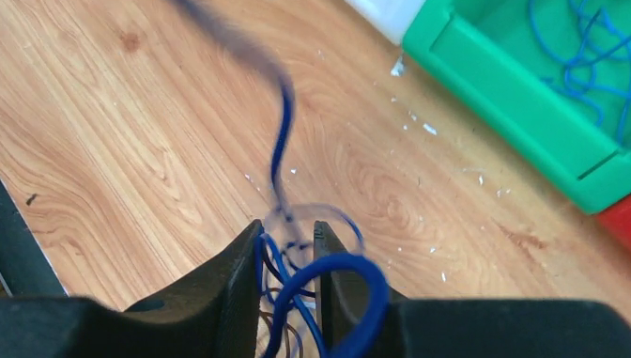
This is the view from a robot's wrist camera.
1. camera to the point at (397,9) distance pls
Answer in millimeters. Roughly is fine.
202 millimetres
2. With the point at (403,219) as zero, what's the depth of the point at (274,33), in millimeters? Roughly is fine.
40 millimetres
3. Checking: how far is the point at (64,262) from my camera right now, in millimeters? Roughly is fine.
223 millimetres
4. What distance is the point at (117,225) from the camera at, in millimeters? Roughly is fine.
226 millimetres
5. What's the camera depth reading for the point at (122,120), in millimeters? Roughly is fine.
245 millimetres
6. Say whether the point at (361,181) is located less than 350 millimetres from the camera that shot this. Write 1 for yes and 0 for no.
1
